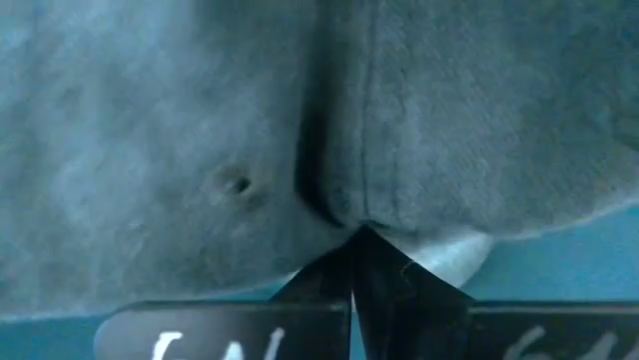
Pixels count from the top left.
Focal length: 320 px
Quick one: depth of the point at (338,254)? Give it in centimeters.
8.0 centimeters
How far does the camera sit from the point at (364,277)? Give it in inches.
3.2 inches
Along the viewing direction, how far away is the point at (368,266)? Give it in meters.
0.078 meters
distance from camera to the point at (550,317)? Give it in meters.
0.035 meters
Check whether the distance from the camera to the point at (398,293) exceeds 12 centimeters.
no
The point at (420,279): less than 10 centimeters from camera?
yes
